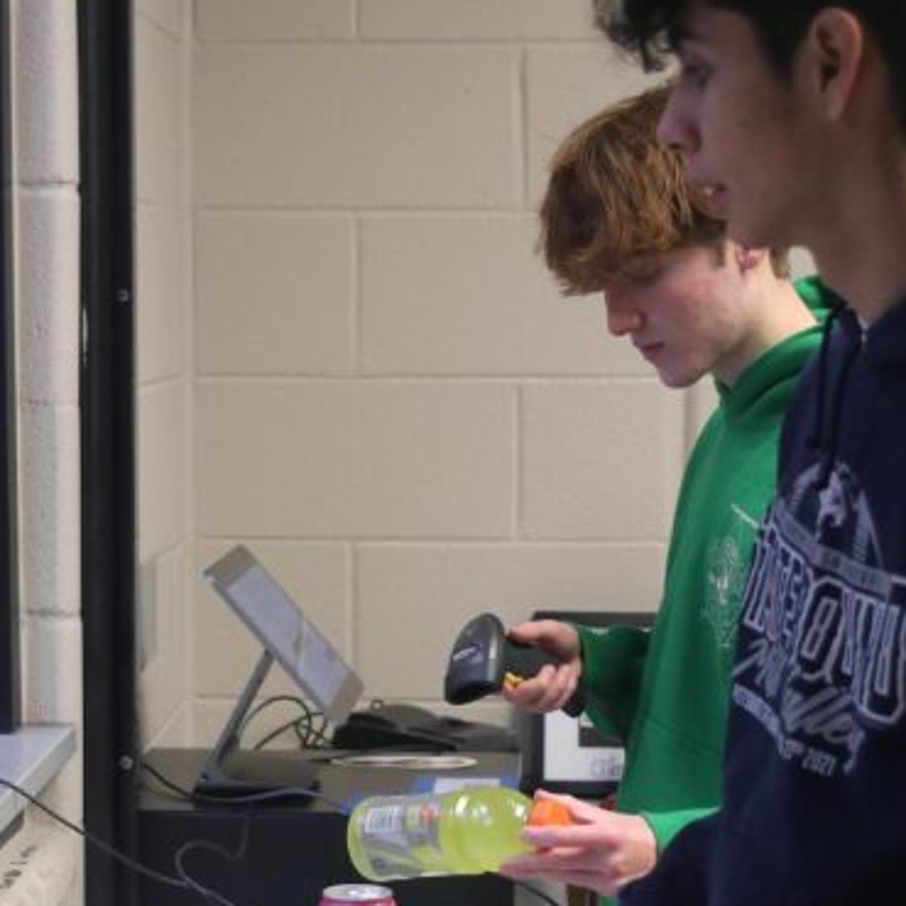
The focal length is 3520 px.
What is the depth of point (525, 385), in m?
3.873
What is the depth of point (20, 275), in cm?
315.7
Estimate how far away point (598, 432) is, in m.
3.873
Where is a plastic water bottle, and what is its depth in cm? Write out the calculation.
Position in the image: (444, 831)
Opposite edges: (348, 846), (566, 811)
Size in pixels = √((566 - 348)² + (846 - 811)²) = 221 px
True size ≈ 18.1 cm
Distance = focal length × true size / size in pixels = 3520 × 18.1 / 221 = 288.3 cm
